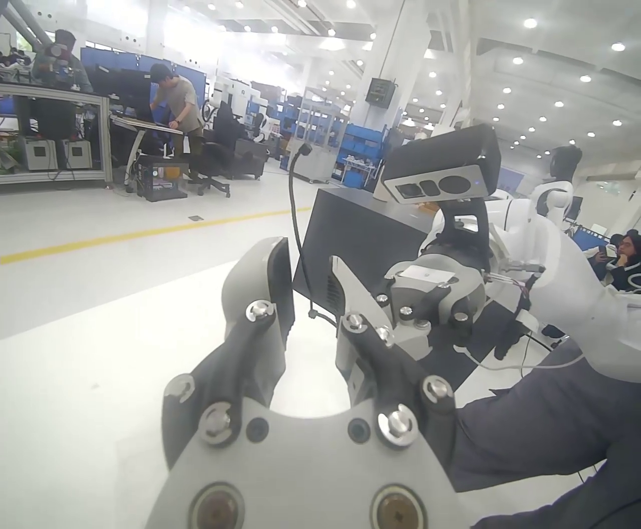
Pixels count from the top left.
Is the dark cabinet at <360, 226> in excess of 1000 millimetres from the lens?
No.
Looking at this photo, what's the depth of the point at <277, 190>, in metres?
Somewhere near 4.32 metres.
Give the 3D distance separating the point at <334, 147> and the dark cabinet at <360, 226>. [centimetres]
I'd say 537 centimetres.
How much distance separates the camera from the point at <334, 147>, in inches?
217 inches.
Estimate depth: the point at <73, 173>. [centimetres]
It's 220 centimetres away.
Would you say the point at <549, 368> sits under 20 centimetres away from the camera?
No.
